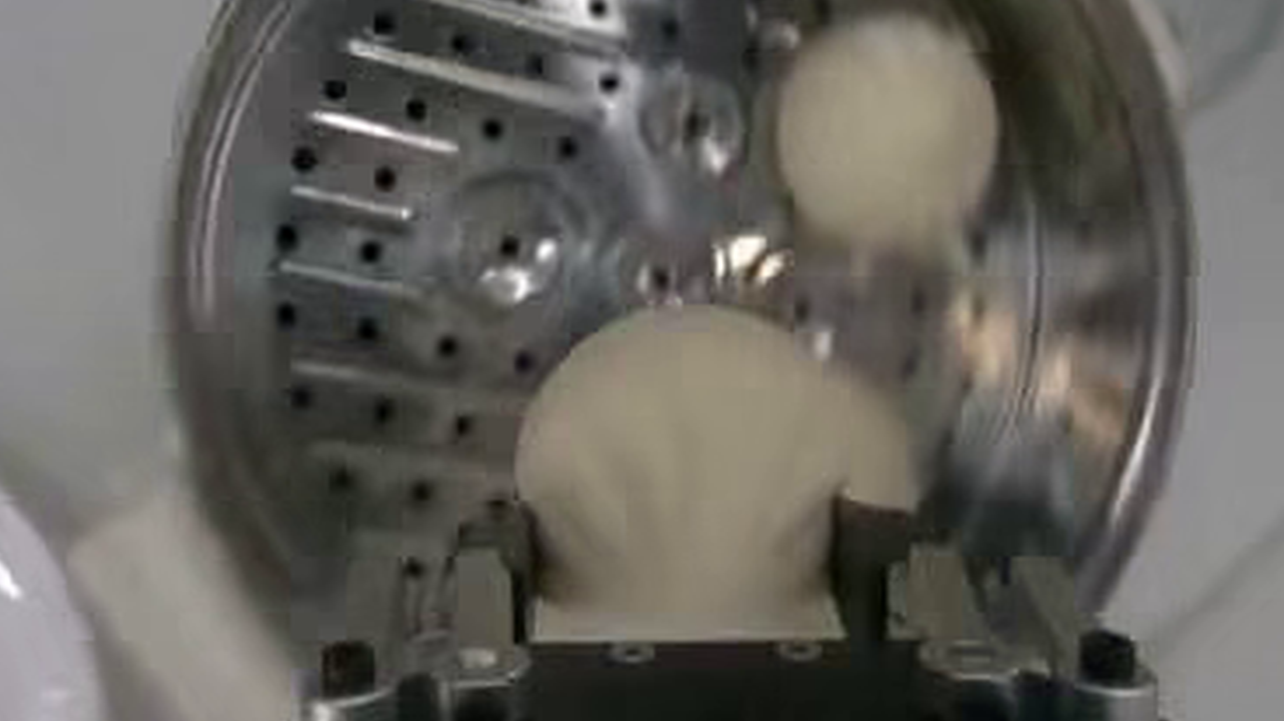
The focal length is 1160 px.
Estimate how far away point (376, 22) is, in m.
0.350
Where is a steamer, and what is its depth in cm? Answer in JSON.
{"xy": [449, 131], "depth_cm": 35.7}
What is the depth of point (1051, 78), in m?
0.377
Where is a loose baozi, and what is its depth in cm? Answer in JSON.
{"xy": [886, 124], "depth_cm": 35.7}
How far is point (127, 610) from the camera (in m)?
0.287
